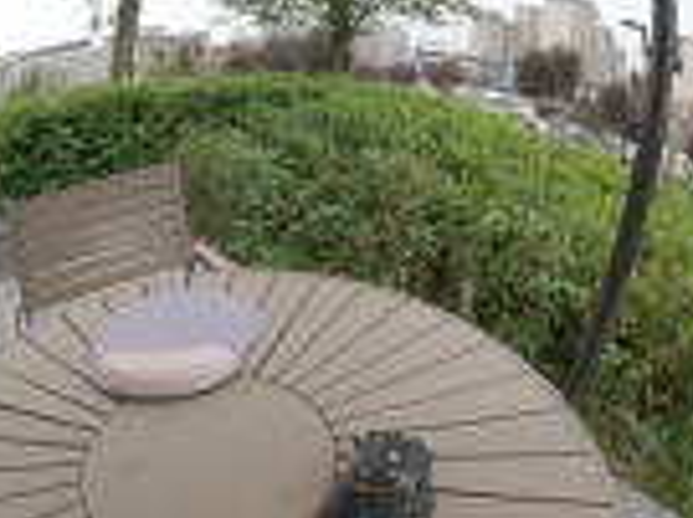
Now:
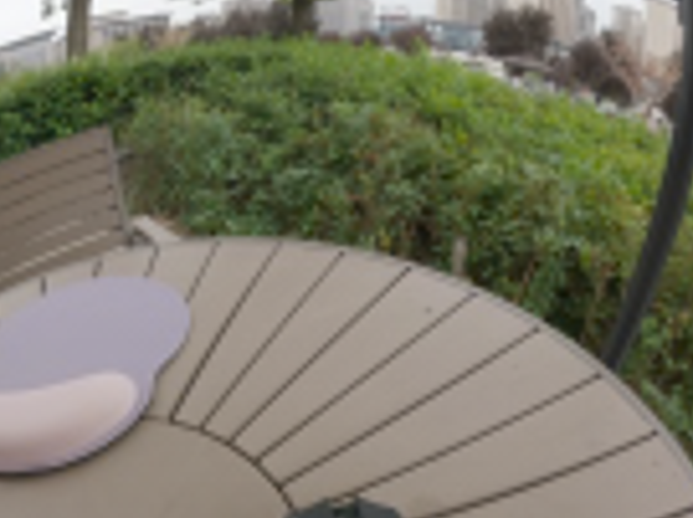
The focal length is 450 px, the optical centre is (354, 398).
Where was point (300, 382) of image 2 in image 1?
[334, 362]
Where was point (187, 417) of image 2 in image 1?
[266, 375]
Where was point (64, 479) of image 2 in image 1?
[186, 403]
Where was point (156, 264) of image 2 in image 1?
[233, 285]
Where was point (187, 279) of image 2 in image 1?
[256, 296]
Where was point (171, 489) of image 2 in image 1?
[257, 410]
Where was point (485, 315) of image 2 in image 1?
[456, 332]
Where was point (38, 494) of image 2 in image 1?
[167, 410]
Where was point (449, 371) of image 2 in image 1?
[426, 363]
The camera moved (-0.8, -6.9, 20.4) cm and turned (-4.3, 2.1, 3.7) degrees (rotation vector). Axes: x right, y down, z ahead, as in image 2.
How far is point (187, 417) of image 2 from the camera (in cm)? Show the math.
Same point in image 1: (266, 375)
Lens distortion: too large to triangulate
Depth by eye: about 28.8 cm
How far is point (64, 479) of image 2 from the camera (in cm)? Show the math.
Same point in image 1: (186, 403)
Lens distortion: too large to triangulate
Depth by eye: about 24.1 cm
